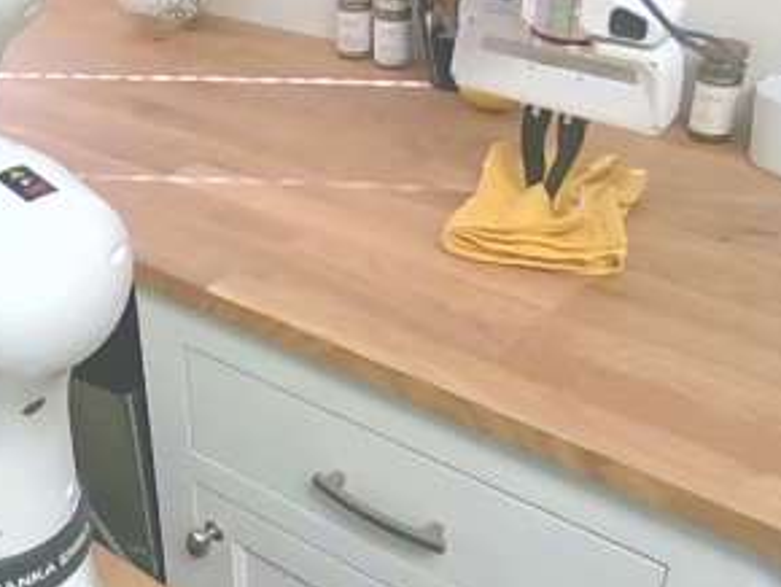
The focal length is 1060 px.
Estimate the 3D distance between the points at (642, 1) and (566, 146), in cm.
14.3
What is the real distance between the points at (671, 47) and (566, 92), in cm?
9.1
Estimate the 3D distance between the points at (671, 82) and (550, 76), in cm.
10.0
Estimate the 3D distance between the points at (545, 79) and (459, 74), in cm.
8.4
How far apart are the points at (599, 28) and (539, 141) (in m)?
0.130
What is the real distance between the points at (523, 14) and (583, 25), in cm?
5.3
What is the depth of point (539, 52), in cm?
90.9
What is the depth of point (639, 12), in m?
0.832
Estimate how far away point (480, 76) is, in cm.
95.1
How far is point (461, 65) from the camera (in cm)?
95.7
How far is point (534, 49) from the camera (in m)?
0.911
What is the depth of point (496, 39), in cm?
92.7
